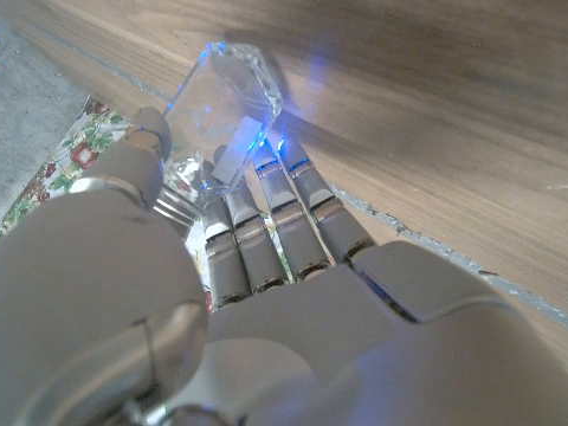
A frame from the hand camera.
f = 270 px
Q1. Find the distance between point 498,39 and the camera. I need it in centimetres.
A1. Depth: 8.0 centimetres.

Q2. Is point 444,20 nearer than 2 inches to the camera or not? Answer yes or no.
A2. No.

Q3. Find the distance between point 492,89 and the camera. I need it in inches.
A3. I'd say 3.6 inches.

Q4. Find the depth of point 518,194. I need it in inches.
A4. Maybe 4.7 inches.

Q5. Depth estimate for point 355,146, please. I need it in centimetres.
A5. Around 16.1 centimetres.

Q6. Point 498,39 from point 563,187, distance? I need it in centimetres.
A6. It comes to 6.1 centimetres.

